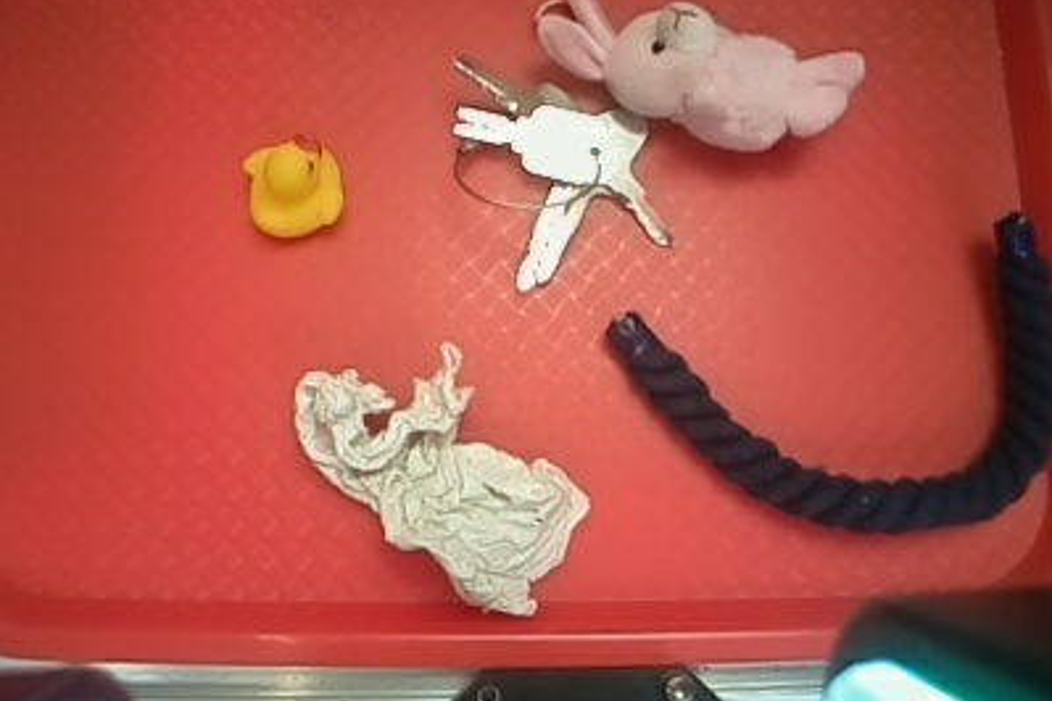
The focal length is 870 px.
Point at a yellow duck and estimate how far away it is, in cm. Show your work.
Pixel: (293, 188)
Edge pixels: (249, 198), (342, 181)
Size in the image = sqrt((342 - 249)^2 + (198 - 181)^2) = 95 px
Physical size ≈ 3.2 cm
Distance = focal length * physical size / size in the image = 870 * 3.2 / 95 = 29.3 cm
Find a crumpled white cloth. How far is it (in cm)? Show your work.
Pixel: (444, 483)
Edge pixels: (351, 372), (545, 573)
Size in the image = sqrt((545 - 351)^2 + (573 - 372)^2) = 279 px
Physical size ≈ 8.8 cm
Distance = focal length * physical size / size in the image = 870 * 8.8 / 279 = 27.4 cm
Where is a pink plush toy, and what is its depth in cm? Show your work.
Pixel: (718, 72)
Edge pixels: (536, 24), (839, 116)
Size in the image = sqrt((839 - 536)^2 + (116 - 24)^2) = 317 px
Physical size ≈ 10.3 cm
Distance = focal length * physical size / size in the image = 870 * 10.3 / 317 = 28.3 cm
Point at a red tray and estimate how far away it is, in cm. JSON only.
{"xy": [48, 523], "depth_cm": 28.2}
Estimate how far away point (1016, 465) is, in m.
0.280
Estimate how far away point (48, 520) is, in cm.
28.2
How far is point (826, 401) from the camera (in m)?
0.294
